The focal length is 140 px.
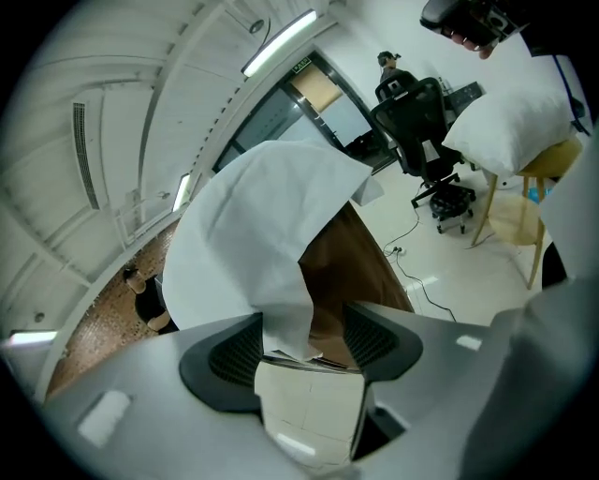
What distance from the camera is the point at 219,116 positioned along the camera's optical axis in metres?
2.048

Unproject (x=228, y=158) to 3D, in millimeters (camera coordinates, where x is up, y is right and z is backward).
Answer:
(1899, -1810, -3030)

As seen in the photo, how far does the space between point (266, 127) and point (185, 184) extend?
2021 mm

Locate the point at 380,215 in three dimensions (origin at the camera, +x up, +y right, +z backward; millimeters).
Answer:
(252, 980, -1621)

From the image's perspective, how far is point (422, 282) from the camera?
30.40 inches

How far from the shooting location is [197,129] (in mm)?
1871

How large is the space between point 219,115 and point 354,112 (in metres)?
2.564

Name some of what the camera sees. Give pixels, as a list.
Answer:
- green sign (301,65)

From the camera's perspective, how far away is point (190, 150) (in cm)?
219.1

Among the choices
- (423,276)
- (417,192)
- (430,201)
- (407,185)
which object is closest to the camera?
(423,276)

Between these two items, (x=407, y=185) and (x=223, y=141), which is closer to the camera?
(x=407, y=185)

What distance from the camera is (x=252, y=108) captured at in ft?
7.238

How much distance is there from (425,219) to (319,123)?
2457mm

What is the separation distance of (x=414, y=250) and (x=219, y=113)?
3648 mm

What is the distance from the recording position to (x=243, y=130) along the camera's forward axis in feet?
8.418

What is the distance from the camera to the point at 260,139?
8.679ft

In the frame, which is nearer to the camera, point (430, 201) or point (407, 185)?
point (430, 201)

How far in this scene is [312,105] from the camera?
2.078 metres
